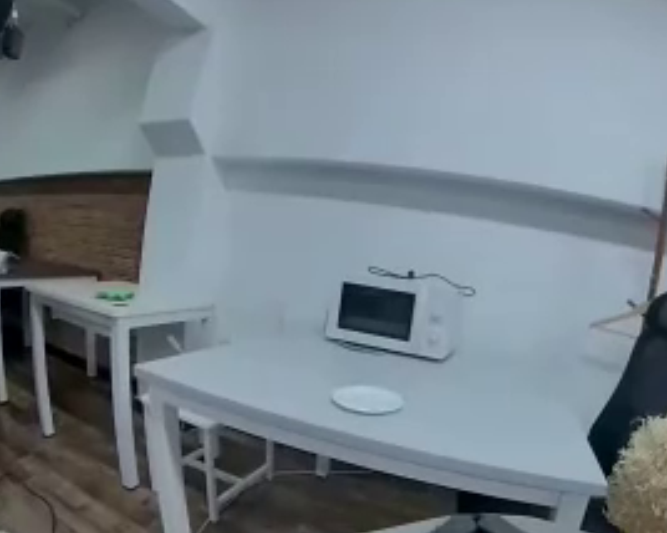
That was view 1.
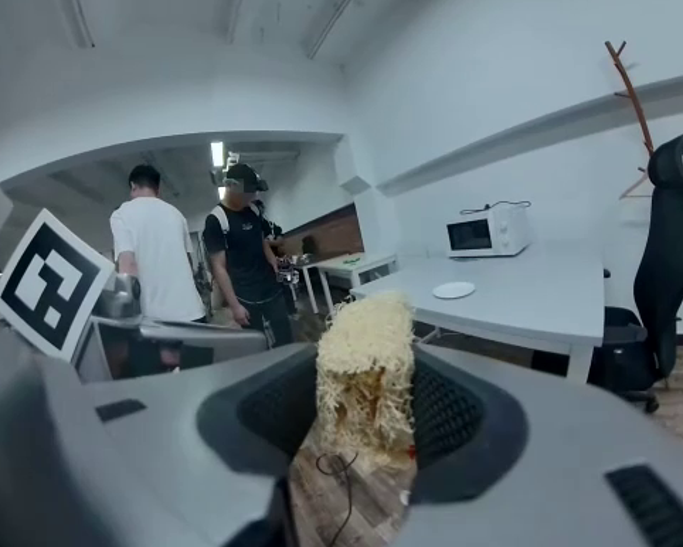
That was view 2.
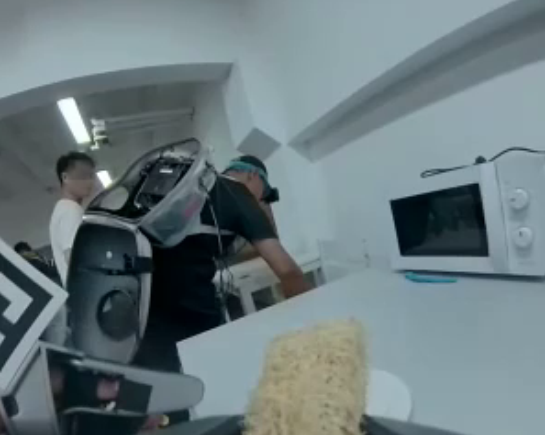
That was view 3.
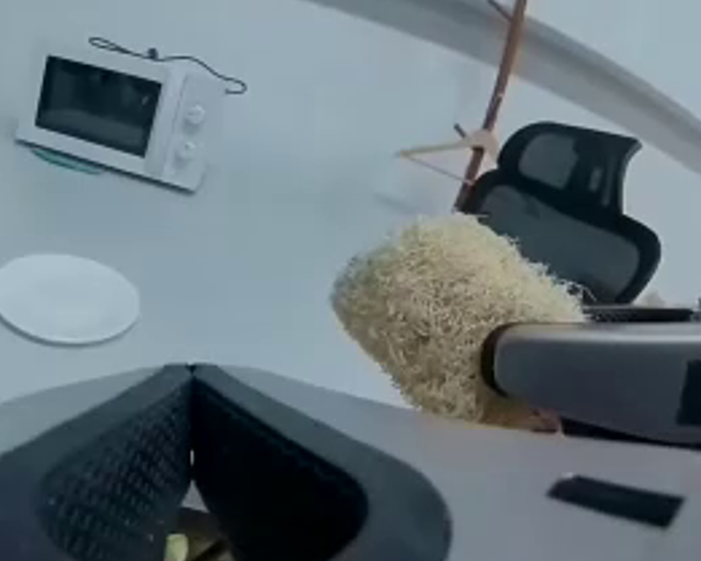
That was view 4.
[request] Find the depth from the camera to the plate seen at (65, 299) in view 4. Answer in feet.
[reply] 1.1 ft
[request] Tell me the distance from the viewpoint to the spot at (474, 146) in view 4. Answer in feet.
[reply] 3.8 ft
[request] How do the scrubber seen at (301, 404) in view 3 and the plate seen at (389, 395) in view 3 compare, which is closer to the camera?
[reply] the scrubber
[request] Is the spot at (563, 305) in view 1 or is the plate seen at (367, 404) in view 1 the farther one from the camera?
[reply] the spot at (563, 305) in view 1
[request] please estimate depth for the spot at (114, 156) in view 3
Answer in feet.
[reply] 15.4 ft
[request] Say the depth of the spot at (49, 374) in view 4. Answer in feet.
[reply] 0.9 ft
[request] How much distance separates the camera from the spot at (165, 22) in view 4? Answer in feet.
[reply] 3.1 ft
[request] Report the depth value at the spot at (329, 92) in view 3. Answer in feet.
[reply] 4.5 ft
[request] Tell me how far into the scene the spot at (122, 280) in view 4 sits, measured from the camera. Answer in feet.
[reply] 1.3 ft
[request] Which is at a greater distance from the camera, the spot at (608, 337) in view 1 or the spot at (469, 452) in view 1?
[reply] the spot at (608, 337) in view 1
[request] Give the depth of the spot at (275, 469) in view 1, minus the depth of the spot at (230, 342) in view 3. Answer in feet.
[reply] 3.8 ft
